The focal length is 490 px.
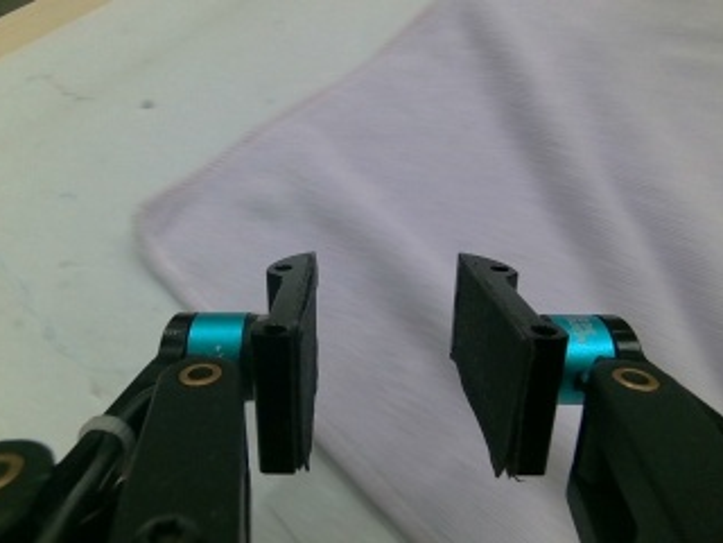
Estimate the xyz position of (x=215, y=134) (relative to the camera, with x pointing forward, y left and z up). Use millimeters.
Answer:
(214, 65, 61)

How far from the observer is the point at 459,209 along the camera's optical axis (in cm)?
19.1

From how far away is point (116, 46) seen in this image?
0.825 feet

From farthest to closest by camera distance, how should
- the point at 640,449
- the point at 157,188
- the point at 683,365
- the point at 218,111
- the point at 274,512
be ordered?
the point at 218,111
the point at 157,188
the point at 683,365
the point at 274,512
the point at 640,449

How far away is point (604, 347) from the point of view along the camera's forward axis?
81 mm

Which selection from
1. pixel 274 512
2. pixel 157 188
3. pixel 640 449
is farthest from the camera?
pixel 157 188

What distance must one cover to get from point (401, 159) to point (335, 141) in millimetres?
30

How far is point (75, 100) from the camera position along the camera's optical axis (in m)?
0.230

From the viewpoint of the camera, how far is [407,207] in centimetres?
19.2

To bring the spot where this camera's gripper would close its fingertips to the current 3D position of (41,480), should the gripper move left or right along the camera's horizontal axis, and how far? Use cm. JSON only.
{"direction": "left", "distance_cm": 4.0}

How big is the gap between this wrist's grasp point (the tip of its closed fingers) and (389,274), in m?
0.063

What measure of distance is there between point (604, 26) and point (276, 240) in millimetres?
201

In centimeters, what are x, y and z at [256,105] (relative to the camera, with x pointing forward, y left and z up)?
(22.4, 4.9, 7.7)

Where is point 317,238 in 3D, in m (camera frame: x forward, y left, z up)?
(0.184, 0.017, 0.012)

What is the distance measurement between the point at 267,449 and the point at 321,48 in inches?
8.63

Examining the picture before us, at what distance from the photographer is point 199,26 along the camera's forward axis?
259 millimetres

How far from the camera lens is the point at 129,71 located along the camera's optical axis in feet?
0.789

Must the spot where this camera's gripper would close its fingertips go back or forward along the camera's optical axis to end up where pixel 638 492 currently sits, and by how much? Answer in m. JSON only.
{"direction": "back", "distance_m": 0.056}

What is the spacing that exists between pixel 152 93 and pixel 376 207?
12.8 centimetres

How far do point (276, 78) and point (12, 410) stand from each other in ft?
0.576

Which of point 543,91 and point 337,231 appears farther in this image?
point 543,91

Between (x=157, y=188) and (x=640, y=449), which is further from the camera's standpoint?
(x=157, y=188)

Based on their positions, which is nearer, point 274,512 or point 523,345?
point 523,345

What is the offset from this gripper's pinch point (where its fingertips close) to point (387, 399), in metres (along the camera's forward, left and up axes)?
(0.038, -0.004, -0.032)

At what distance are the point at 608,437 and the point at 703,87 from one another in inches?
8.82

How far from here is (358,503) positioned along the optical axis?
137 mm

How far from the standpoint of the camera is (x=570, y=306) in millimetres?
168
